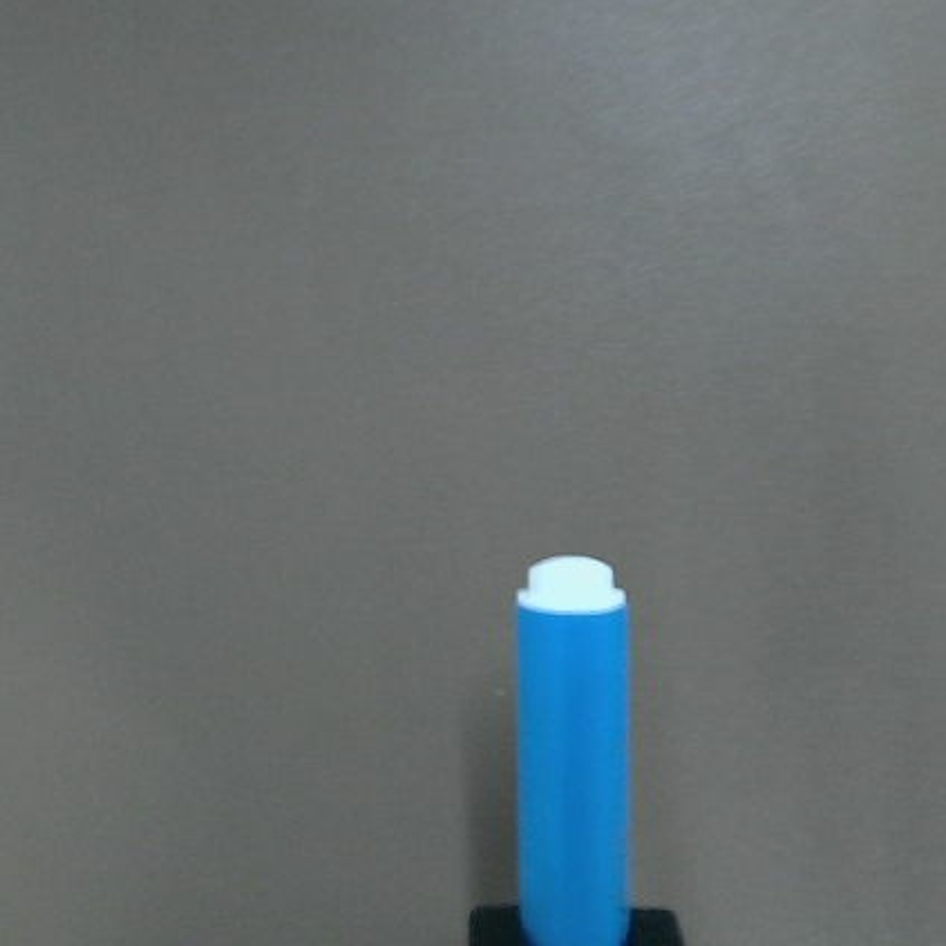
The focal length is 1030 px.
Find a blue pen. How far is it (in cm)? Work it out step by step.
Position in the image: (569, 604)
Opposite edges: (519, 751), (625, 751)
Size in the image = 625 - 519 = 106 px
Physical size ≈ 1.4 cm
Depth = focal length · physical size / size in the image = 1030 · 1.4 / 106 = 13.6 cm
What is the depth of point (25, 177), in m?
0.199
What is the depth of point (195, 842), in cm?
18.8
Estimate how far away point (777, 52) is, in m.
0.195
